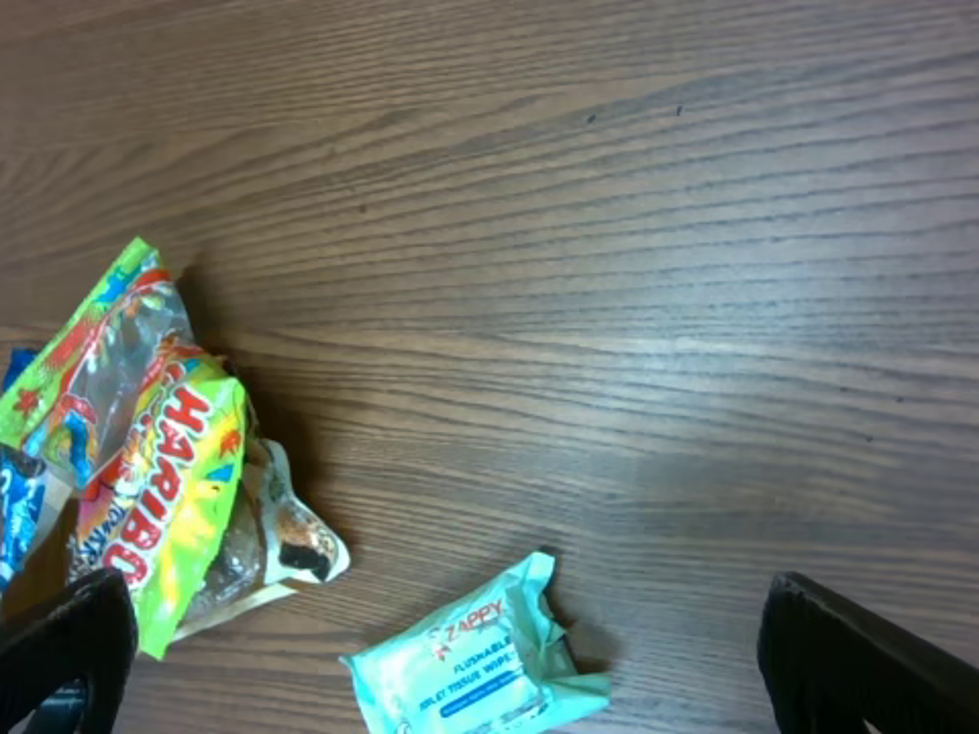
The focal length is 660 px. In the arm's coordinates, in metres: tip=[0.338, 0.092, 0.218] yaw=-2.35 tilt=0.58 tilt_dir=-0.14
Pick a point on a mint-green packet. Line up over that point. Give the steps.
Mint-green packet: at (474, 673)
Spot straight below the gripper: (623, 451)
Gap right in the picture ≈ -0.060 m
Gap up in the picture ≈ -0.097 m
Picture right, in the arm's axes = (cos(yaw), sin(yaw)) = (cos(-2.35), sin(-2.35)) = (-0.703, -0.711)
Picture up, in the arm's axes = (-sin(yaw), cos(yaw)) = (0.711, -0.703)
Move = gap right · picture right + gap up · picture up = -0.060 · (-0.703, -0.711) + (-0.097) · (0.711, -0.703) = (-0.027, 0.111) m
Goal = tip + move = (0.338, 0.092) + (-0.027, 0.111) = (0.311, 0.203) m
Length of the move = √((-0.027)² + 0.111²) = 0.114 m
Lined up to begin with (within 0.02 m)? 0.114 ≥ 0.02, so no
